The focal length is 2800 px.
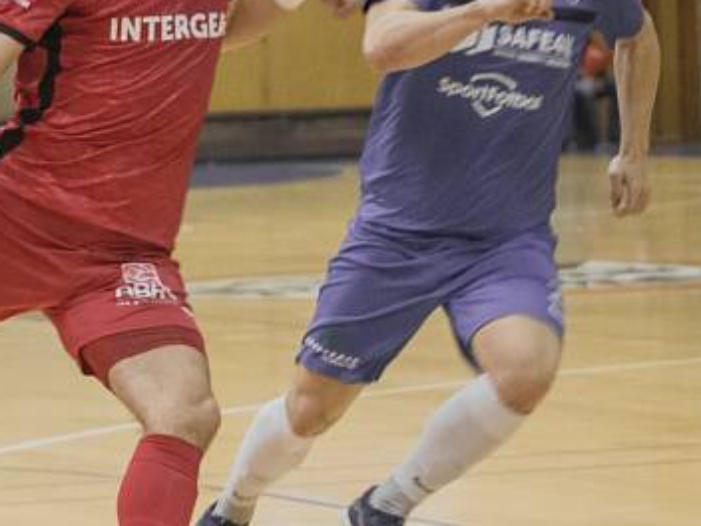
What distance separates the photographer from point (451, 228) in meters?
6.98

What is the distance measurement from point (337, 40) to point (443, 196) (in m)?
25.8

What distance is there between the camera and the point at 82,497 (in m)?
8.54

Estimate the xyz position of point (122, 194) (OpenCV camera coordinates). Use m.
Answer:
(-0.50, -0.15, 6.09)

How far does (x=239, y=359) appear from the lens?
40.8 feet

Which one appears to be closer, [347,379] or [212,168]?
[347,379]

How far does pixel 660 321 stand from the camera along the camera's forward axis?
13684 millimetres

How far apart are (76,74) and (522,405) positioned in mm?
1432

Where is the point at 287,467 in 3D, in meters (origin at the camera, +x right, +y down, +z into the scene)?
(-0.16, 0.52, 7.11)

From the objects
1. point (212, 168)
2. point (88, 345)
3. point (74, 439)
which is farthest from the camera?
point (212, 168)

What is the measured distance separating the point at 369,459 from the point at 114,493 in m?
1.07

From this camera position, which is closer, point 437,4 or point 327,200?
point 437,4

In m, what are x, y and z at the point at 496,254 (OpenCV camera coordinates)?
(0.36, -0.02, 6.99)

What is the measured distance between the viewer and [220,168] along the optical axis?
30.8m

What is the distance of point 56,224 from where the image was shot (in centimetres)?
607

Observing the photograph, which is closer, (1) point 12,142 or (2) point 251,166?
(1) point 12,142

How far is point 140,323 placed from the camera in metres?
5.96

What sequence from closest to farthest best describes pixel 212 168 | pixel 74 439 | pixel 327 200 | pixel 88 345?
pixel 88 345 < pixel 74 439 < pixel 327 200 < pixel 212 168

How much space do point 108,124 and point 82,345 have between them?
48cm

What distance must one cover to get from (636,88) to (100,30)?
1.88m

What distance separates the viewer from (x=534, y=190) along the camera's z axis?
7.08 meters

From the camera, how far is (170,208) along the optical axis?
6185mm

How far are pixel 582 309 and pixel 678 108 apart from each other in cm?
1971
